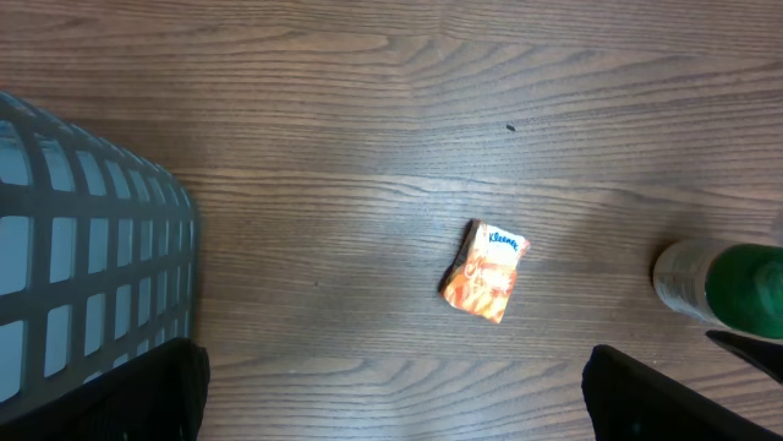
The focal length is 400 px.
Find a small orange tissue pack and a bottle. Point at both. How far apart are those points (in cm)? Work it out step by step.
Small orange tissue pack: pixel (482, 277), depth ≈ 32.4 cm
Bottle: pixel (716, 276), depth ≈ 29.2 cm
Offset in the image plane ≈ 16.7 cm
Depth offset = 32.4 − 29.2 = 3.2 cm
Straight-line distance = √(offset in the image plane² + depth offset²) = √(16.7² + 3.2²) = 17.0 cm
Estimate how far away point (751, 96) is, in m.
0.364
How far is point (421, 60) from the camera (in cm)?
35.1
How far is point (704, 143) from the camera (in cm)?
36.2
